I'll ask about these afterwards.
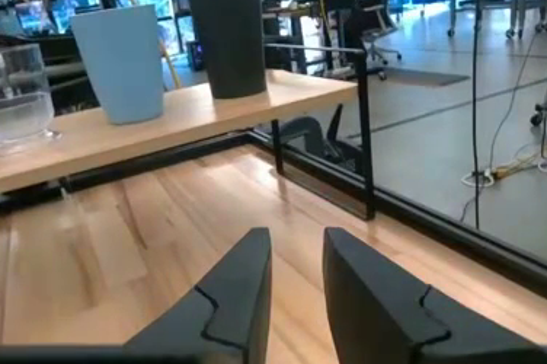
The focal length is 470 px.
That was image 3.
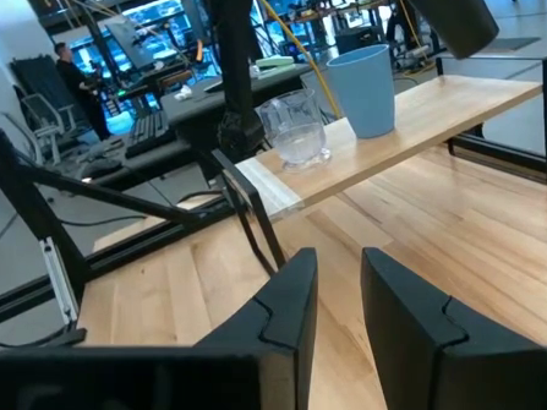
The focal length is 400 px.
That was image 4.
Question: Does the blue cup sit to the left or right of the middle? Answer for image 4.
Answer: right

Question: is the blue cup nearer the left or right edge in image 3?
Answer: left

